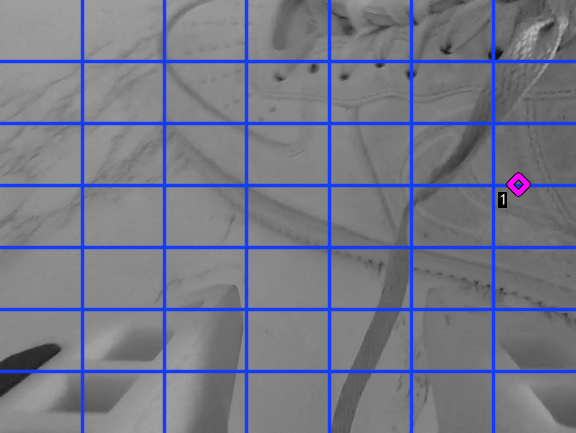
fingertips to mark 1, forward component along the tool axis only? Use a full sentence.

The remaining forward travel before the fingers are even with mark 1 is 0.9 inches.

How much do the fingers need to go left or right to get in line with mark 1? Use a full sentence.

The side-to-side move that centers the gripper on mark 1 is 1.9 inches right.

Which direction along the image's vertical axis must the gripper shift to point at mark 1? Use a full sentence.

In the gripper's camera frame, the direction toward mark 1 is up.

